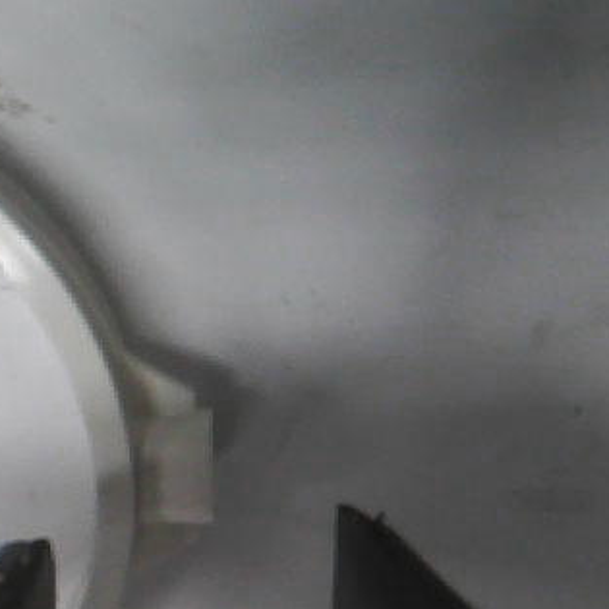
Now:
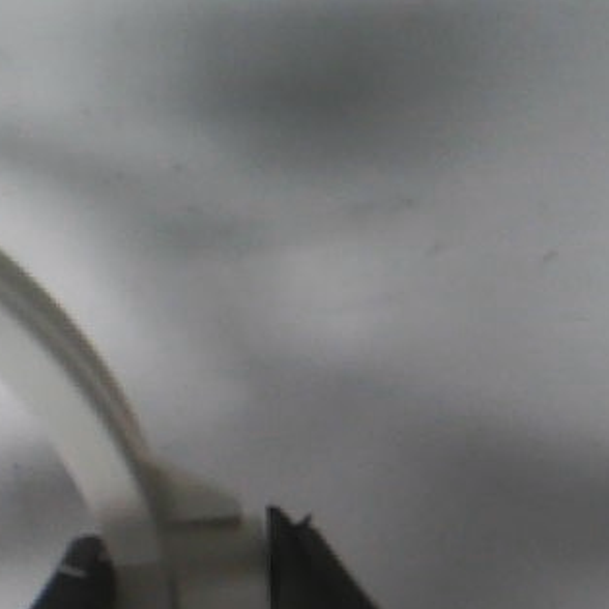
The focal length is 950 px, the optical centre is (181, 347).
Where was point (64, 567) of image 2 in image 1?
on the gripper
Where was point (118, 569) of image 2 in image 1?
on the gripper
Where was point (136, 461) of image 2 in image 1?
moved
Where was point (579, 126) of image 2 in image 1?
out of view
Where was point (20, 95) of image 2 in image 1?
out of view
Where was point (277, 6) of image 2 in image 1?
out of view
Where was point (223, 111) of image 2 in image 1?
out of view
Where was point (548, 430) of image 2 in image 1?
out of view
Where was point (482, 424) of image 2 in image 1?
out of view
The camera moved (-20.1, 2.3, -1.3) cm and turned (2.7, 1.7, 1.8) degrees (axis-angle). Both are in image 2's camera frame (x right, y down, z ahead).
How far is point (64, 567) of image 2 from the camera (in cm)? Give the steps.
Same point in image 1: it moves with the camera, so can't triangulate
Estimated depth ≈ 10.4 cm
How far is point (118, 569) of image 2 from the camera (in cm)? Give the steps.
Same point in image 1: it moves with the camera, so can't triangulate
Estimated depth ≈ 10.6 cm
